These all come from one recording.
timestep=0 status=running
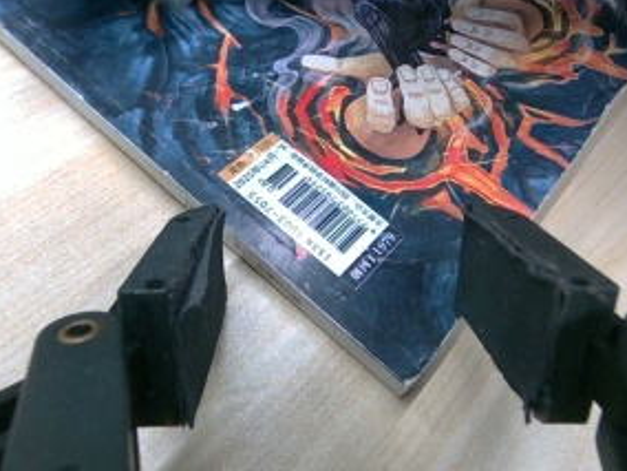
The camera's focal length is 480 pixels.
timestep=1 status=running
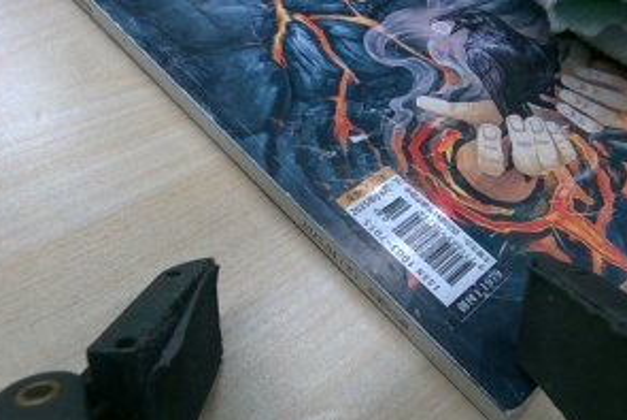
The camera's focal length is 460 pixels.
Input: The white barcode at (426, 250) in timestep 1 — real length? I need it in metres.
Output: Somewhere around 0.040m.
